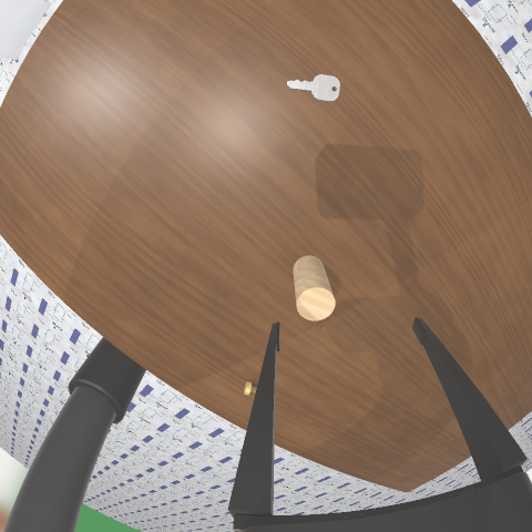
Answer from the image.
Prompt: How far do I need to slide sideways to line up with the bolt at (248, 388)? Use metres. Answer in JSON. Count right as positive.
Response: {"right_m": -0.076}

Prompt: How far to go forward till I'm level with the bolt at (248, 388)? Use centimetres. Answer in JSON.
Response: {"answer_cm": 8.4}

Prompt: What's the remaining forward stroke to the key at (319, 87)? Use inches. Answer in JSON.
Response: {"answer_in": 4.4}

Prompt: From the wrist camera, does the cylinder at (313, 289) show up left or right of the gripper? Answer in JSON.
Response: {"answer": "left"}

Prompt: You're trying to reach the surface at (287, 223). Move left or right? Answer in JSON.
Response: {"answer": "left"}

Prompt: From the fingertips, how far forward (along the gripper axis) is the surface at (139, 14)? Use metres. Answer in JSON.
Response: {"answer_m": 0.120}

